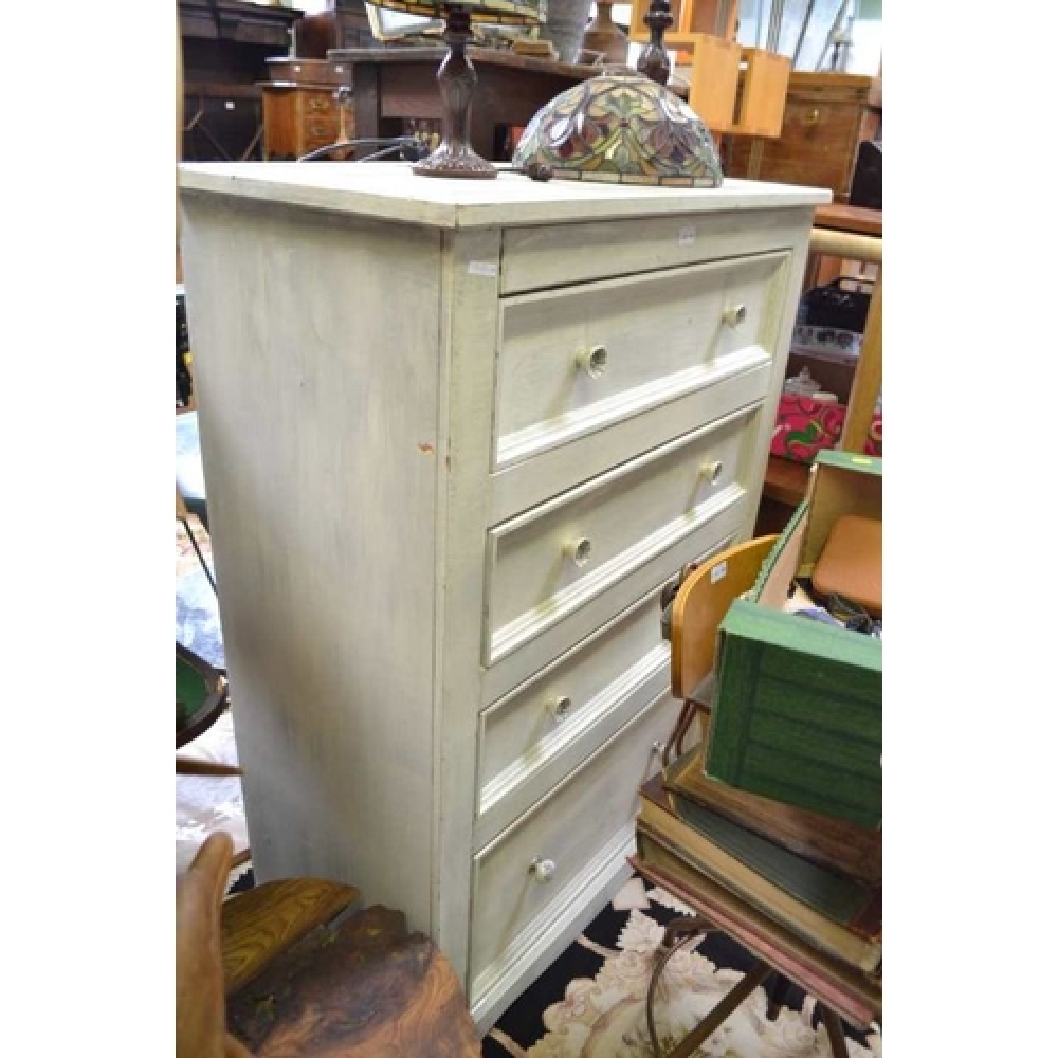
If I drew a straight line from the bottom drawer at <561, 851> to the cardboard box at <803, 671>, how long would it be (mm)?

About 886 mm apart.

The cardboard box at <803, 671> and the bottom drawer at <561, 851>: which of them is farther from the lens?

The bottom drawer is farther.

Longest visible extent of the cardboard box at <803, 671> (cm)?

35.9 cm end to end.

